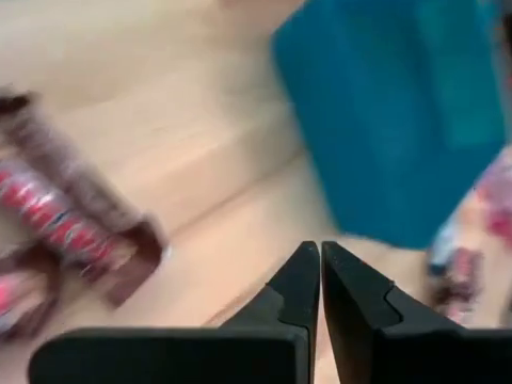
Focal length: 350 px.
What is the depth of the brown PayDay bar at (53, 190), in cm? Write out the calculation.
Real size ≈ 3.4 cm
Edge pixels: (26, 224), (78, 161)
Apparent size = √((78 − 26)² + (224 − 161)²) = 82 px
Depth = focal length × real size ÷ apparent size = 350 × 3.4 ÷ 82 = 14.5 cm
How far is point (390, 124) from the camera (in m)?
0.341
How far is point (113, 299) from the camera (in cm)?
16.3
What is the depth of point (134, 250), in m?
0.160
